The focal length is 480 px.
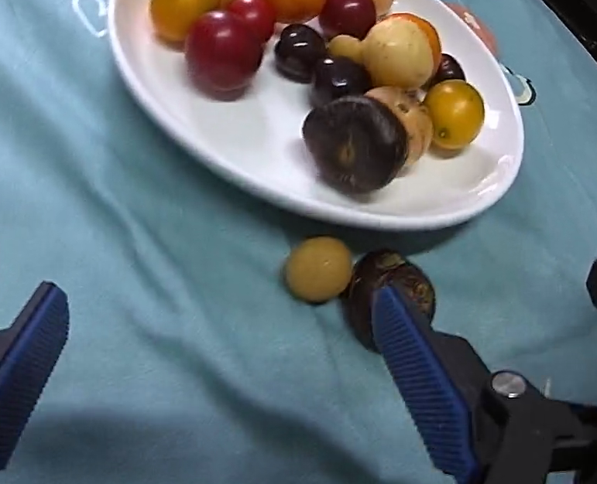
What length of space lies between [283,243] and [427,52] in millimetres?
124

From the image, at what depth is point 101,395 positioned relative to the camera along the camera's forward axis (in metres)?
0.153

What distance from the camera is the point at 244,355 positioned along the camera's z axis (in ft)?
0.587

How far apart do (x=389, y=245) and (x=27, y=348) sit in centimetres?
17.6

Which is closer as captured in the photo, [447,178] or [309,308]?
[309,308]

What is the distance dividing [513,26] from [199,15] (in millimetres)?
341

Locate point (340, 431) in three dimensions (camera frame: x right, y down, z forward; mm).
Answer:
(18, 74, 176)

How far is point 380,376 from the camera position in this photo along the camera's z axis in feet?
0.635

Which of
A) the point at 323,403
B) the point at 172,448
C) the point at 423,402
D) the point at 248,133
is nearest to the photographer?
the point at 423,402

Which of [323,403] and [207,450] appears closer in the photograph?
[207,450]

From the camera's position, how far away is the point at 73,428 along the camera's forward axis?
144 mm

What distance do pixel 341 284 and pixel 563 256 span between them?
171 millimetres

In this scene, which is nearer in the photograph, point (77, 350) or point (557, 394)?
point (77, 350)

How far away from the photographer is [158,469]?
0.486ft

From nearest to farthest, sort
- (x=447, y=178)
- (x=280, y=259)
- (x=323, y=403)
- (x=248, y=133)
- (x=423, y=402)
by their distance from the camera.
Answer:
(x=423, y=402) → (x=323, y=403) → (x=280, y=259) → (x=248, y=133) → (x=447, y=178)

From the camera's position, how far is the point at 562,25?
467 millimetres

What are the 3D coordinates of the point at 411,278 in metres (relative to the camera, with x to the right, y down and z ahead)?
(0.048, 0.016, 0.198)

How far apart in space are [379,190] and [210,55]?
107 millimetres

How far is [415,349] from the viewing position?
0.332 ft

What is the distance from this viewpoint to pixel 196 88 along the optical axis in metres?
0.231

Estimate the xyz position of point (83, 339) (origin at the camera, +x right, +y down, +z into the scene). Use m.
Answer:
(-0.077, 0.038, 0.161)

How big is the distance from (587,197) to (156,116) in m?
0.305

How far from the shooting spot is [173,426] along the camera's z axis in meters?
0.157
